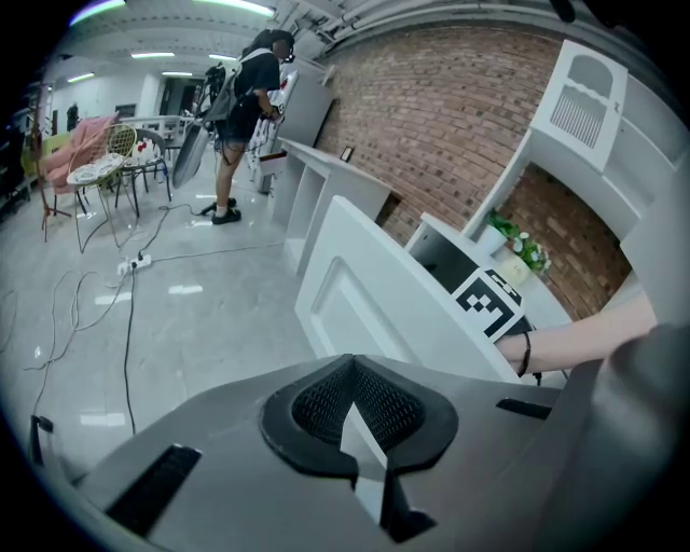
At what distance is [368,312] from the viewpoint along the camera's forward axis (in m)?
0.161

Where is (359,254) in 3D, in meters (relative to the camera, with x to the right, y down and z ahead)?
(0.010, -0.019, 0.151)

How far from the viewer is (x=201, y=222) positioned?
39.76 inches

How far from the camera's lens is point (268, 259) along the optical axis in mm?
1064

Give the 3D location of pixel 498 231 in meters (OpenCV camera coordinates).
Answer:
(0.585, -0.171, 0.493)

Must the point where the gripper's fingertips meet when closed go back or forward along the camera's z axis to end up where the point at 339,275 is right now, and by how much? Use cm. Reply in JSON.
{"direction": "forward", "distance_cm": 7.9}

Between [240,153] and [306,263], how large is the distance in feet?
2.939

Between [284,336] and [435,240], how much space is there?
74.8 cm

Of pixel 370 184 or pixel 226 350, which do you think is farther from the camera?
pixel 370 184

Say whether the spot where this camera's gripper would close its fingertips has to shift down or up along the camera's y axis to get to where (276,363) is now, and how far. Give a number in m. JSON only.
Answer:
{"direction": "down", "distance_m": 0.336}

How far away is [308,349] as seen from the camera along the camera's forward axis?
0.737 m

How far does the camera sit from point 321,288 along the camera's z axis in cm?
20.9

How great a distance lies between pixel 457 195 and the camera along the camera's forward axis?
775 millimetres

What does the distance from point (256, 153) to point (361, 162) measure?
73.72 inches

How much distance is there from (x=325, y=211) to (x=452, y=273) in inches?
27.12

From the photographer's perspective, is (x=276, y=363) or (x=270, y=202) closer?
(x=276, y=363)

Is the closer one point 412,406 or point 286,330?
point 412,406

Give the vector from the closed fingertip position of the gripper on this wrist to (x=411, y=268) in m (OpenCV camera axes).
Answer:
(0.037, -0.058, 0.004)

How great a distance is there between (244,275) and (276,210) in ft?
2.755

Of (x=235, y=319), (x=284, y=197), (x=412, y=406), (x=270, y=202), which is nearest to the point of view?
(x=412, y=406)

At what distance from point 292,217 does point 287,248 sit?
0.243 m

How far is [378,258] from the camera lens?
134 millimetres

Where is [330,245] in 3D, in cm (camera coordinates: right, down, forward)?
(-2.1, -3.4, 18.5)

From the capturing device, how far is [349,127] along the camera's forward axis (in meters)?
1.312

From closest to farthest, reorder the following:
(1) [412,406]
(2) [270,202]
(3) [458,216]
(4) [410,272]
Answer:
1. (1) [412,406]
2. (4) [410,272]
3. (3) [458,216]
4. (2) [270,202]

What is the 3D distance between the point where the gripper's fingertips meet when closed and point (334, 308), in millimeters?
93

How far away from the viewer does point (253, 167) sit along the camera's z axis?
2045mm
